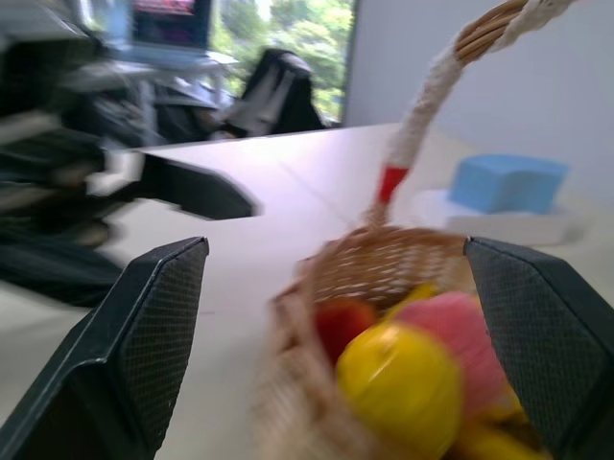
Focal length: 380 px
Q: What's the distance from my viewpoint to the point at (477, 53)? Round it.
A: 7 inches
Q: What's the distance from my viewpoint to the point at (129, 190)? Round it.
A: 8 inches
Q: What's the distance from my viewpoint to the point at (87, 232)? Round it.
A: 7 inches
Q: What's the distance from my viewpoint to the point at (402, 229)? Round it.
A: 10 inches
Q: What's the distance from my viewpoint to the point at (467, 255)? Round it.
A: 4 inches
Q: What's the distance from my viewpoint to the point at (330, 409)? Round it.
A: 5 inches
